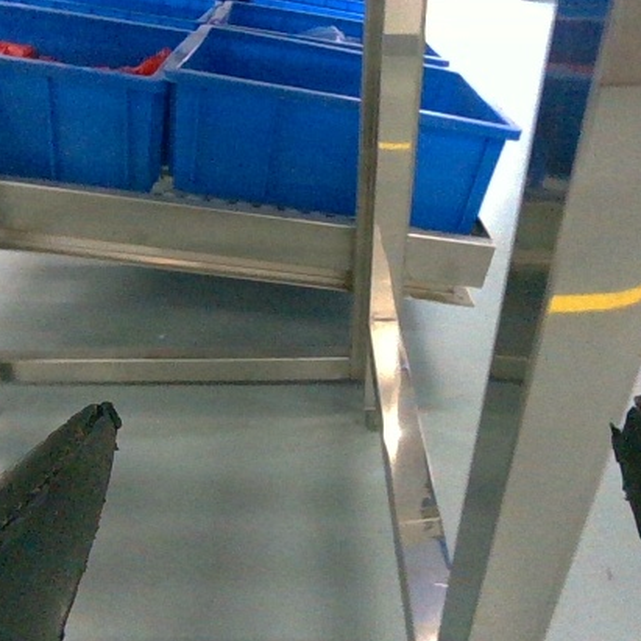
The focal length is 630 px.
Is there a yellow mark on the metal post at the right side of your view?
Yes, there is.

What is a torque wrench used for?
It is used to tighten bolts or nuts to a specific torque.

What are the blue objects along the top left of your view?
Plastic bins

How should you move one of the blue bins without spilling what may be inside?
Grip it firmly by its rim and keep it level as you move it slowly.

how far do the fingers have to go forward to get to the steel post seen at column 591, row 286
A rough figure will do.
86 millimetres.

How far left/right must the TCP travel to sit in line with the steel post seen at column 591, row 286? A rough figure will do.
75 millimetres right.

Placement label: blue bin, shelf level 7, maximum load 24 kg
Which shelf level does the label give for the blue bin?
The label says the blue bin goes on shelf level 7.

